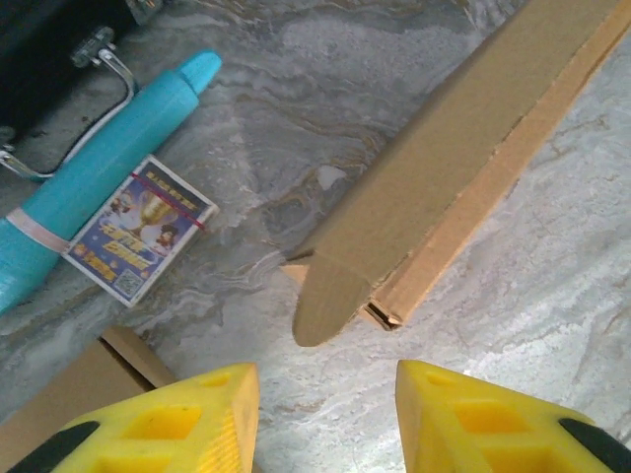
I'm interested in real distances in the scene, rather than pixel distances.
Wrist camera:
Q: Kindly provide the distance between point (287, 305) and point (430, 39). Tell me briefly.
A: Around 0.250 m.
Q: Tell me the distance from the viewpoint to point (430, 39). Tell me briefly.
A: About 0.324 m from the camera.
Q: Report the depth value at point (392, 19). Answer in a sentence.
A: It's roughly 0.324 m from the lens.
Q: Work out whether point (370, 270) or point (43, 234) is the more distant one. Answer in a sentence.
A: Point (43, 234) is the more distant one.
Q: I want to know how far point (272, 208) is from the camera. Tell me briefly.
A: Around 0.288 m.
